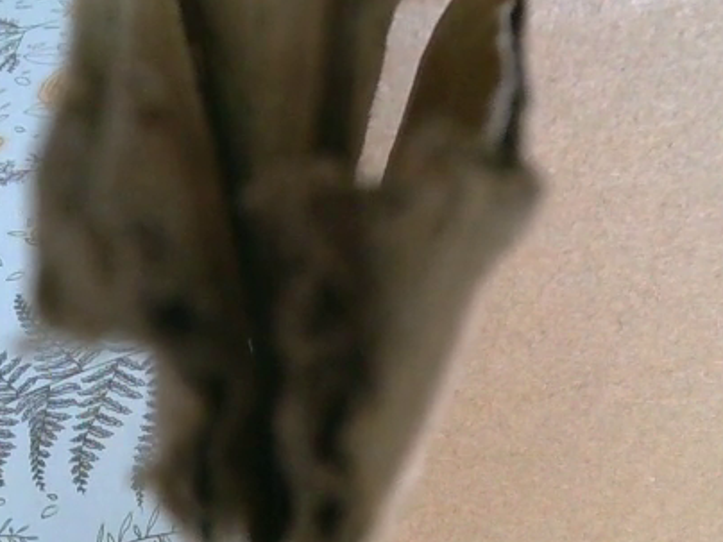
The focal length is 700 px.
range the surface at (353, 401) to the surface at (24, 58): 34.2cm
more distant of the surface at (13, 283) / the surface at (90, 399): The surface at (13, 283)
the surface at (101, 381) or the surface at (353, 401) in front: The surface at (353, 401)
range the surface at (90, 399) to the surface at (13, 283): 6.3cm
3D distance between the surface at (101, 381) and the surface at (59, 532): 4.9cm
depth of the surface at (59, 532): 18.0cm
